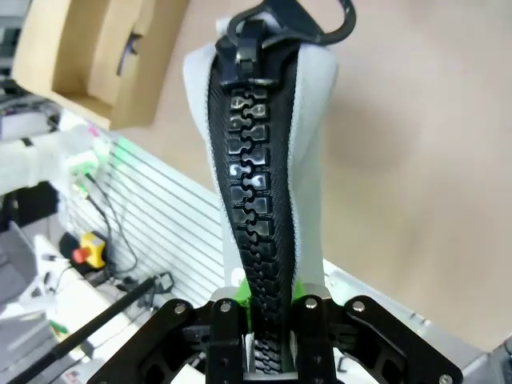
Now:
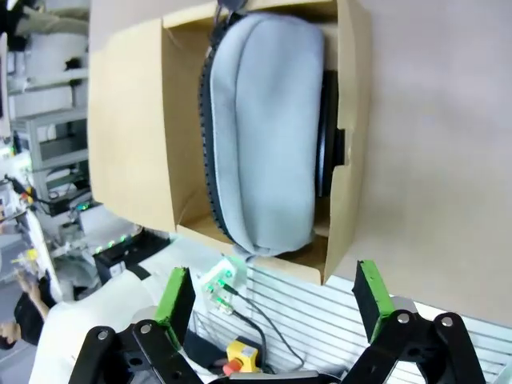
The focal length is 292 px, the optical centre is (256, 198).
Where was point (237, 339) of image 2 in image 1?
[91, 232]
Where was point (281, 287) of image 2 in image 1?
[128, 183]
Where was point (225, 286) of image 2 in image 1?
[87, 174]
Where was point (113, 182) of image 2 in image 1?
[27, 61]
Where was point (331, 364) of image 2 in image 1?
[159, 266]
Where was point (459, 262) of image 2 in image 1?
hidden
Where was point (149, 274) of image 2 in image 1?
[33, 144]
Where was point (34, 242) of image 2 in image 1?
out of view
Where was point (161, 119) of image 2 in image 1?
[64, 21]
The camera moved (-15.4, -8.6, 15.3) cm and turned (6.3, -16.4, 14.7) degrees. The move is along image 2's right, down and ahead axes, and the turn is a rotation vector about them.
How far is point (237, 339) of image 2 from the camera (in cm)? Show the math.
In image 1: (91, 232)
Lens distortion: too large to triangulate
Depth ~ 70.7 cm
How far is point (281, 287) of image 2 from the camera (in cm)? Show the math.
In image 1: (128, 183)
Lens distortion: too large to triangulate
Depth ~ 57.6 cm
